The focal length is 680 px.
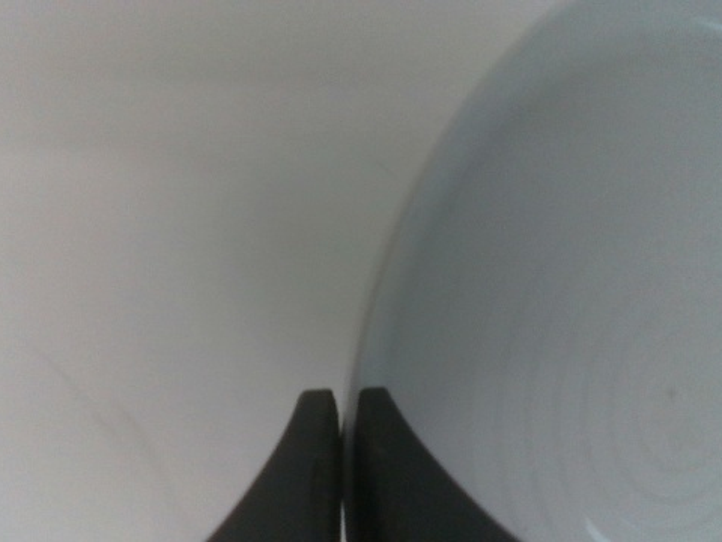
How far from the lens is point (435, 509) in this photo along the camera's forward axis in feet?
0.258

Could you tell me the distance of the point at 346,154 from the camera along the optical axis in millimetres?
202

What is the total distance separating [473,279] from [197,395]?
8.8 centimetres

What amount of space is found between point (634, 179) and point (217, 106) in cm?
10.8

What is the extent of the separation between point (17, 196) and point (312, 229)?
0.254 ft

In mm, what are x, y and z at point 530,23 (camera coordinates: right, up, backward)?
(57, 84, -235)

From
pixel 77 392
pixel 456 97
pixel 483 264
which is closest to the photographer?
pixel 483 264

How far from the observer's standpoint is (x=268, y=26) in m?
0.192

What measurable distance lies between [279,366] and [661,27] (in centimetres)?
12.4

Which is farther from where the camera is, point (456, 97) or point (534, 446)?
point (456, 97)

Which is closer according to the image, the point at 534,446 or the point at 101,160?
the point at 534,446

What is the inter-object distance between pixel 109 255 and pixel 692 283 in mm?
136

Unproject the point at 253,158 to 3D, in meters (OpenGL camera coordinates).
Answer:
(-0.030, 0.031, -0.189)

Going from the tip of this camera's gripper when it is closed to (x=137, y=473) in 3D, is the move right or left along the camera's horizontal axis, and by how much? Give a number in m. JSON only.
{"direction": "left", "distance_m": 0.057}

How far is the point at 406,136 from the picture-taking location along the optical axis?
0.211 metres

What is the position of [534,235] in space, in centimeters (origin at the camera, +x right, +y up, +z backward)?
(3.4, 0.7, -13.4)

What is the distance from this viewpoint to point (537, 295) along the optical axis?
136 mm

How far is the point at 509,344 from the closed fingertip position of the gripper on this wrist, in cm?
3.7

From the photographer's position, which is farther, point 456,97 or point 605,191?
point 456,97

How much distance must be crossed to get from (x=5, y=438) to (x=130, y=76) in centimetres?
9.5

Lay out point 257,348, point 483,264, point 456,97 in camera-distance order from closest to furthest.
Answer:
point 483,264
point 257,348
point 456,97

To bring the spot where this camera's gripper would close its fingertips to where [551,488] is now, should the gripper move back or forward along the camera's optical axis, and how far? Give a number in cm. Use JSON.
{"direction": "forward", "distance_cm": 2.2}

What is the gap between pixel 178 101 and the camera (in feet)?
0.591

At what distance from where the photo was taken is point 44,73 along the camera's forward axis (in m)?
0.166

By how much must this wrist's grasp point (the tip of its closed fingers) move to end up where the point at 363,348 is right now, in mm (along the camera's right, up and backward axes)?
(1, 9, -56)

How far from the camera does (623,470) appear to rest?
14.6cm

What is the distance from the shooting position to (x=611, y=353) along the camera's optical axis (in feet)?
0.464
